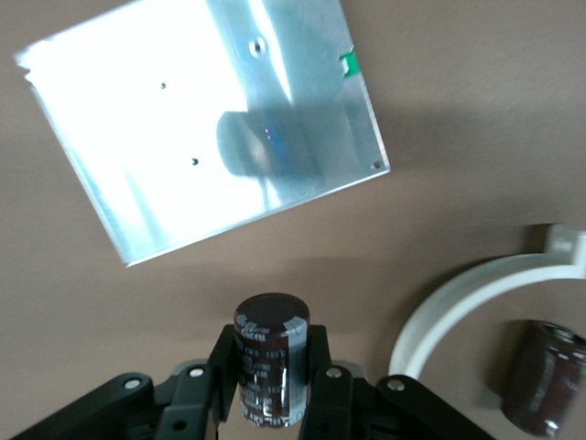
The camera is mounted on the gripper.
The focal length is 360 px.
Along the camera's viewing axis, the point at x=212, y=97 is 0.15 m out.
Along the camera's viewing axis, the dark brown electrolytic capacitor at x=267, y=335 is 0.13 m out.
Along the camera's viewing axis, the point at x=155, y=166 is 0.15 m out.
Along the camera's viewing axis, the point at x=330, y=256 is 0.21 m out.
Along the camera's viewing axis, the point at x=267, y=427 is 0.14 m out.
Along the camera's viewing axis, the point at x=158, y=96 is 0.15 m out.
